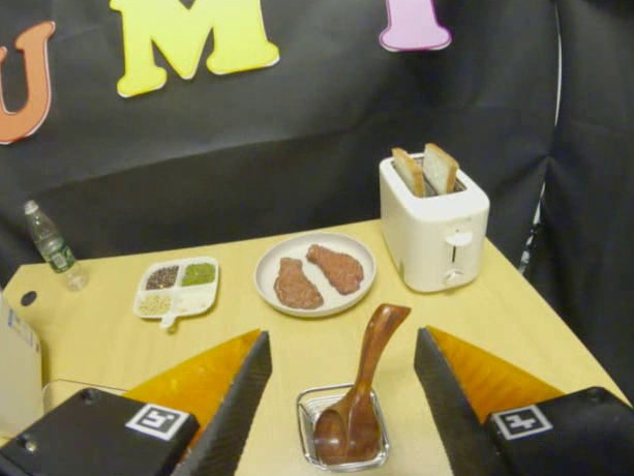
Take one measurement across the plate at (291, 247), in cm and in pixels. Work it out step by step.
True span: about 20.3 cm
Edge pixels: (254, 274), (374, 274)
Span in the image = 374 - 254 = 120 px
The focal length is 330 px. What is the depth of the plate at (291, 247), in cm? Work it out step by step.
Depth = focal length * true span / span in the image = 330 * 20.3 / 120 = 55.8 cm
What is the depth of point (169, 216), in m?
0.70
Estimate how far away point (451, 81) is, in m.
0.71
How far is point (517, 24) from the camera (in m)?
0.66
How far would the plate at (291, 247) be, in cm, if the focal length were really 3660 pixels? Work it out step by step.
Depth = focal length * true span / span in the image = 3660 * 20.3 / 120 = 619.1 cm
